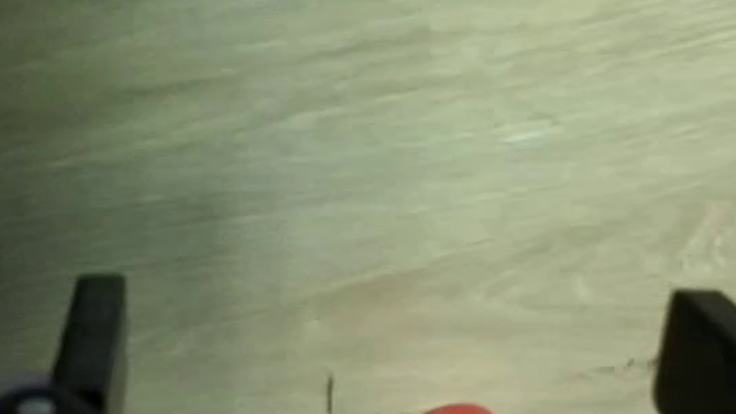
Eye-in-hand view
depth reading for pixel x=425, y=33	298 mm
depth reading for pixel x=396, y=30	293 mm
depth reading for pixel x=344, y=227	319 mm
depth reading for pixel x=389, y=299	341 mm
